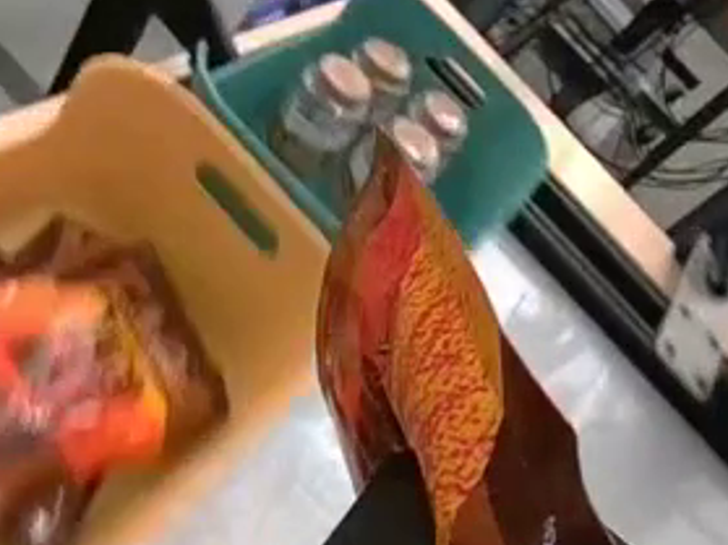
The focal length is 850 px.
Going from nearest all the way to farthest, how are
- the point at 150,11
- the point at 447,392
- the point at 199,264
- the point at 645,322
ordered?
the point at 447,392, the point at 199,264, the point at 150,11, the point at 645,322

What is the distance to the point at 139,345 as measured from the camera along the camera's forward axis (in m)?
0.322

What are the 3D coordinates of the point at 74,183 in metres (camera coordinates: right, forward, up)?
(-0.116, 0.344, 0.035)

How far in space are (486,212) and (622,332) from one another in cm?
17.1

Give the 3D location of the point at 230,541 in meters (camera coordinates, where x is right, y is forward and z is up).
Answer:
(-0.052, 0.323, -0.105)

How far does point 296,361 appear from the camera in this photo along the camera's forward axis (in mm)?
317

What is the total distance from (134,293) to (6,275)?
0.046 metres

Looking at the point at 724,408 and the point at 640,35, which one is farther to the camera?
the point at 640,35

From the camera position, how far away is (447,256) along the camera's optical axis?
10.0 centimetres

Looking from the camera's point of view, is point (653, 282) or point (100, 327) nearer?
point (100, 327)

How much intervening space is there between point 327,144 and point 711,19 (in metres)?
1.205

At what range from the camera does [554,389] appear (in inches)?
19.48

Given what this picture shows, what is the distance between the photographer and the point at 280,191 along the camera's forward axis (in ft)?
1.095

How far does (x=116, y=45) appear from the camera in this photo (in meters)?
0.471

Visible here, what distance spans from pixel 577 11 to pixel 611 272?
218.1cm

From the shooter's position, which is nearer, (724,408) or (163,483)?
(163,483)

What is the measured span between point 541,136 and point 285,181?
200mm

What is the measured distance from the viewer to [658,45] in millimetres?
2723

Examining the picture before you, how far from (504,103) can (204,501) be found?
0.293 metres

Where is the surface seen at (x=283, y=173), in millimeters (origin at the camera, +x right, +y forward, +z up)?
(-32, 340, 38)

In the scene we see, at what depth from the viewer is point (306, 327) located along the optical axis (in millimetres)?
323

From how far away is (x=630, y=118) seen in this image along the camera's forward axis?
8.621ft

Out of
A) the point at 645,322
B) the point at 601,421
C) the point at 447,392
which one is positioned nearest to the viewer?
the point at 447,392
